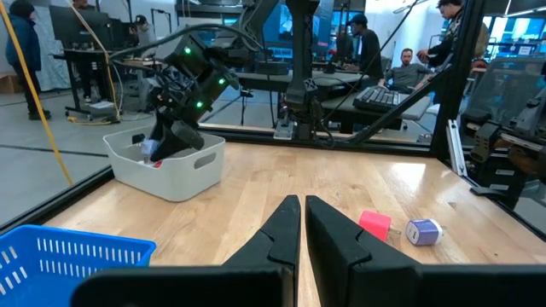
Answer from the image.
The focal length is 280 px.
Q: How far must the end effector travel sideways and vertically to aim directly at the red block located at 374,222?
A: Needs 13.2 cm right and 17.0 cm down to point at the red block located at 374,222.
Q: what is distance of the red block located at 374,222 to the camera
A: Close to 39.8 cm.
